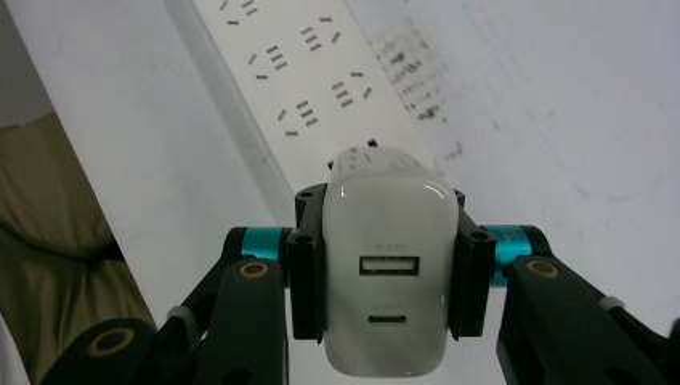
What's the straight distance from pixel 153,307 over to pixel 172,108? In mm, please.
Answer: approximately 143 mm
What's the straight distance from pixel 34,209 over to pixel 453,303? In mm, please.
Answer: approximately 507 mm
What's the straight distance from pixel 627,66 over to pixel 300,154? In mm, please.
Answer: approximately 235 mm
Is distance camera to pixel 172,108 smaller than 100 mm? (yes/no)
Answer: no
At what distance from the camera does pixel 300,154 appear? In mm, please.
Answer: approximately 217 mm
Tell me the depth offset from pixel 153,307 to pixel 34,209. In mm, please.
Answer: approximately 166 mm
